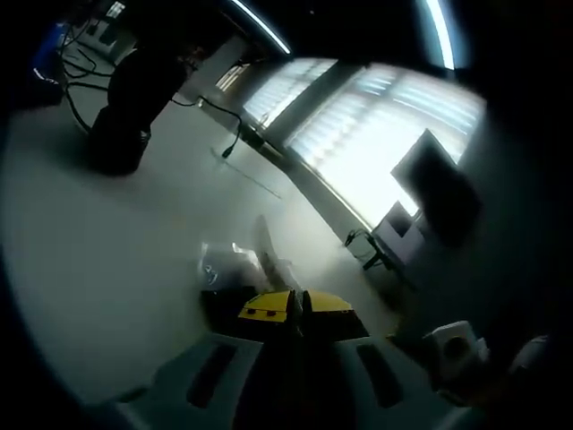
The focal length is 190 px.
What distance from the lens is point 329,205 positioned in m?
1.702

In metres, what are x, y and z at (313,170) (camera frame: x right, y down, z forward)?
(0.223, -0.439, 1.977)

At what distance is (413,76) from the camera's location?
1.502m

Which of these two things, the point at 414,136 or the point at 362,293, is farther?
the point at 414,136

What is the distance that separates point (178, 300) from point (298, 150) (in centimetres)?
227.0

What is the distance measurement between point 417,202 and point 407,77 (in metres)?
1.897

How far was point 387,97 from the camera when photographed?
5.506 feet

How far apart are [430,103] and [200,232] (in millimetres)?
2191

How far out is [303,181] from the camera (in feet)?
6.568

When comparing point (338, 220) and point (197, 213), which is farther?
point (338, 220)

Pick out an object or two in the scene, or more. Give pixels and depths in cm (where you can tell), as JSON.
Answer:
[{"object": "packet", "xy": [235, 266], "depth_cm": 22.0}, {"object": "tabletop", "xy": [98, 242]}, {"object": "dark round stand", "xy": [124, 107]}]

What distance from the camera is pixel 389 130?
1556mm

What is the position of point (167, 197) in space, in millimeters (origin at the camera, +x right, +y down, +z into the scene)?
(-177, -20, 224)

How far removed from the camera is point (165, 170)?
26.4cm

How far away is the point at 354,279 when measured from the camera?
0.540 metres

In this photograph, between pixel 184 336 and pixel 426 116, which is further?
pixel 426 116

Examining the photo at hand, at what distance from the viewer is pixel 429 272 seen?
80.1 centimetres

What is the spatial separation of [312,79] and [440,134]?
2.388 metres
